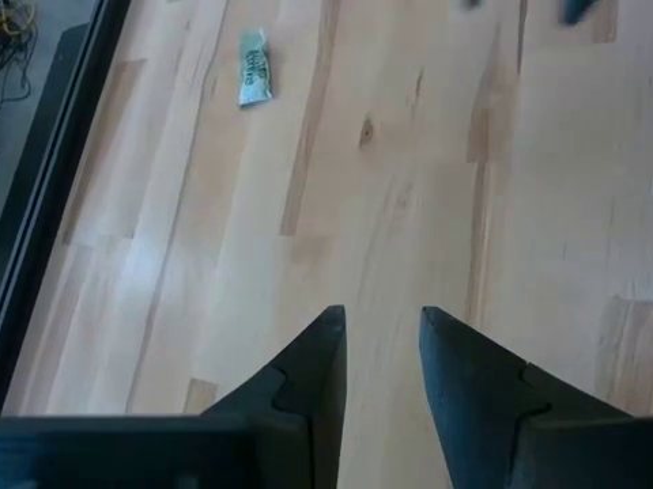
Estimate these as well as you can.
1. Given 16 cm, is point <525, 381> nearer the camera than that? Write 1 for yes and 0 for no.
1
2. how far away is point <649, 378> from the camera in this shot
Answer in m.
Approximately 0.17 m.
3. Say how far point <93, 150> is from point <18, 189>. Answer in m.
roughly 2.01 m
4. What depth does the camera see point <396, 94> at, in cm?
Roughly 26 cm from the viewpoint.
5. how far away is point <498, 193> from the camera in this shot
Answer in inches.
The camera is 9 in from point <498, 193>.
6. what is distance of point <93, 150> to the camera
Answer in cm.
Roughly 39 cm from the viewpoint.
